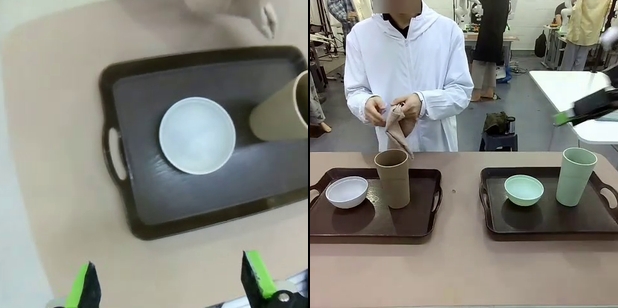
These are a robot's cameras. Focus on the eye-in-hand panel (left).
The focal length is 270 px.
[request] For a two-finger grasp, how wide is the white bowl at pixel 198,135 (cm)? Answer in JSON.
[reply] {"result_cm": 12.5}
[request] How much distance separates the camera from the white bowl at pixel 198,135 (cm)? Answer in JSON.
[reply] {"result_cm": 42.9}
